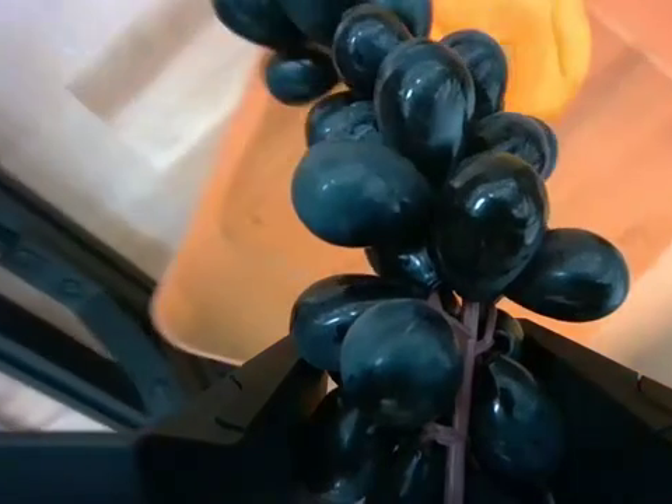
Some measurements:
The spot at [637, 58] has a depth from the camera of 190 mm.
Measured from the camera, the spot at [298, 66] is 111 mm away.
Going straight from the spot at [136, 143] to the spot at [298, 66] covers 116 mm.
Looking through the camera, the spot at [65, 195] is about 209 mm away.
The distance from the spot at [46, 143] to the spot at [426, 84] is 182 mm.
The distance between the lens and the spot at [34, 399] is 250 mm.
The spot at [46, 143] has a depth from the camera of 197 mm.
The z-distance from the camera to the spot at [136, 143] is 199 mm.
